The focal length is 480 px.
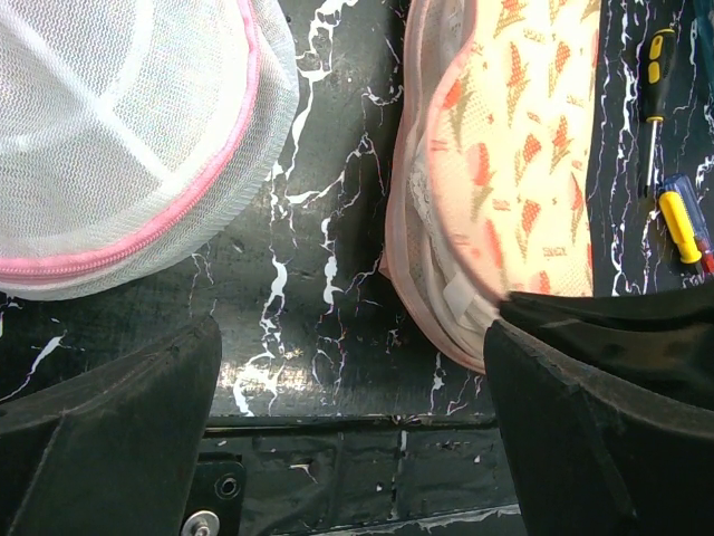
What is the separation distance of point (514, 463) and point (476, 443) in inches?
10.46

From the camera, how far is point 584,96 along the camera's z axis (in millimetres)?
358

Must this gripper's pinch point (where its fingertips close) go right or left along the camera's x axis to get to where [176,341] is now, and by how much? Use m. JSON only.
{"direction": "left", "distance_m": 0.043}

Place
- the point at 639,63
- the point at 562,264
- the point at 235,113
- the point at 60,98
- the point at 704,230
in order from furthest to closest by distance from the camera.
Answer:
the point at 704,230 > the point at 639,63 > the point at 562,264 > the point at 235,113 > the point at 60,98

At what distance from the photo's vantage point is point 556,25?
329 mm

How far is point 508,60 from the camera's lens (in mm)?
302

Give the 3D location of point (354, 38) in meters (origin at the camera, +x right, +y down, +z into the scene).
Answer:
(-0.002, -0.143, 0.301)

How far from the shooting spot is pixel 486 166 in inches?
11.54

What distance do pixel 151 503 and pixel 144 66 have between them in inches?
4.80

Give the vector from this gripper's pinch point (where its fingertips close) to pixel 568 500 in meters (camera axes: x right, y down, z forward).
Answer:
(0.042, 0.025, -0.058)

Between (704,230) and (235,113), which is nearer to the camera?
(235,113)

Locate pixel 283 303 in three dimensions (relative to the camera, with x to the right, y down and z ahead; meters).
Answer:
(-0.042, 0.021, 0.281)

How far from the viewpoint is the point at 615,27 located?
442mm

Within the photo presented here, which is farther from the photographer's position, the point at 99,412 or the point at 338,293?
the point at 338,293

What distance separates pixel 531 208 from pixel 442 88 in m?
0.102

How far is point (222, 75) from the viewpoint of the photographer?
0.526ft

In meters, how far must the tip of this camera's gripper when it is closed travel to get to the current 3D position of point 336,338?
0.152

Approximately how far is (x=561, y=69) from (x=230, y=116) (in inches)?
10.64

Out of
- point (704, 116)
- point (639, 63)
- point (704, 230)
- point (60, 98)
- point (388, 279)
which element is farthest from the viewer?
point (704, 116)

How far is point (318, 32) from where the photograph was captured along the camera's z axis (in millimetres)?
289

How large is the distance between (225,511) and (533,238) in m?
0.253

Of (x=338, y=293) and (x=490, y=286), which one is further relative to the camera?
(x=338, y=293)

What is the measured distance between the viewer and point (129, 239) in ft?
0.496

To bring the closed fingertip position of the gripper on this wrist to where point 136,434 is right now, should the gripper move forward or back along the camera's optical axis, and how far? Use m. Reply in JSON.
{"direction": "back", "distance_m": 0.056}

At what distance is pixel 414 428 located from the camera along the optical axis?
0.335m

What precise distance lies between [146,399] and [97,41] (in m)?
0.107

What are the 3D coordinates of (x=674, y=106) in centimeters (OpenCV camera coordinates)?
(33.2, -16.8, 49.8)
